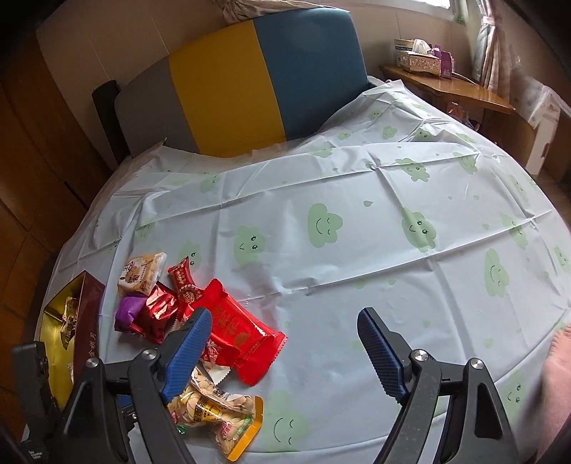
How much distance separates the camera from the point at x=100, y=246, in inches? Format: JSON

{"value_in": 15.0}

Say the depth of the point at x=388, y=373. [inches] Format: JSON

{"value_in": 2.7}

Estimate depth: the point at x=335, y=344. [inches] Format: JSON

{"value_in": 7.3}

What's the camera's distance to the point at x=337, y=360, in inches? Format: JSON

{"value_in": 6.9}

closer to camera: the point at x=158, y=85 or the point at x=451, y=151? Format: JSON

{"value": "point at x=451, y=151"}

